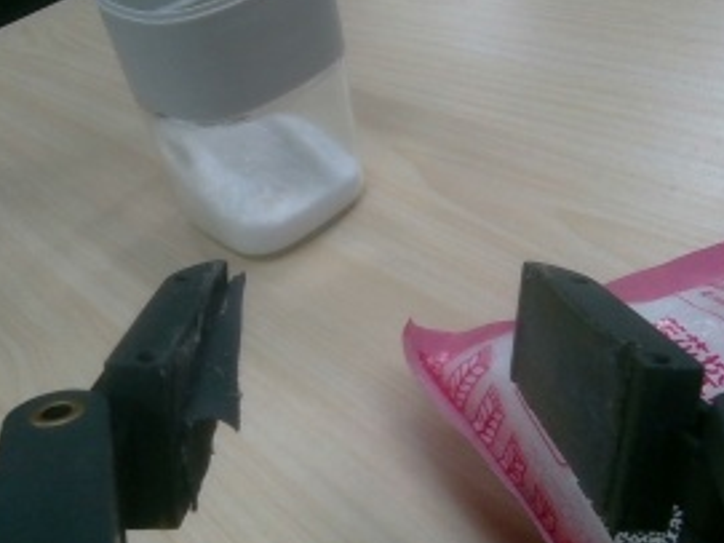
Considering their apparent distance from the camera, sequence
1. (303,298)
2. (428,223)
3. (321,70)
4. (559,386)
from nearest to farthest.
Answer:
1. (559,386)
2. (321,70)
3. (303,298)
4. (428,223)

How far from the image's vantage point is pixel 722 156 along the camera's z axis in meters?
0.253

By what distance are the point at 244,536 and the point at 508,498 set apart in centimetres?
7.5

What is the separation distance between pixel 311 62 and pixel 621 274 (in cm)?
13.3

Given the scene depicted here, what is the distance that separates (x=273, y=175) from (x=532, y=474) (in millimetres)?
140

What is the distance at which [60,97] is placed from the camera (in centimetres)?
38.8

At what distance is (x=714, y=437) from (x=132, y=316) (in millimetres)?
212

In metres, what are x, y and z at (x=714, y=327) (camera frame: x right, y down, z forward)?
(0.079, 0.013, 0.136)

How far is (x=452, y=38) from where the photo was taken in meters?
0.364

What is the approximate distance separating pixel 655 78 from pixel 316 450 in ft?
0.828

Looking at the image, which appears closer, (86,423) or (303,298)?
(86,423)

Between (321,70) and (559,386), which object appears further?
(321,70)

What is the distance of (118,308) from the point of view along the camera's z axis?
0.236 m

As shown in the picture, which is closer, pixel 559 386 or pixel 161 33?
pixel 559 386

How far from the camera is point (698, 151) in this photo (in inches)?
10.16

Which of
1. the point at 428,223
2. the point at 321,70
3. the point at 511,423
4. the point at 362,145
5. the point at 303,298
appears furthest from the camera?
the point at 362,145

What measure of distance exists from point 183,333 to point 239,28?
13.3 centimetres

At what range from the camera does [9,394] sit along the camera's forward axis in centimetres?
21.1

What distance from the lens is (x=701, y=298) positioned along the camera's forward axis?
144 millimetres

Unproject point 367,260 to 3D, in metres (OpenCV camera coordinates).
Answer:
(0.002, -0.004, 0.236)

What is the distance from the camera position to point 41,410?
0.062 meters

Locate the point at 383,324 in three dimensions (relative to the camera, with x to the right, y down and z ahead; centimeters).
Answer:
(0.7, 1.9, 21.3)

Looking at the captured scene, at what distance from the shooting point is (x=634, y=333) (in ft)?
0.249
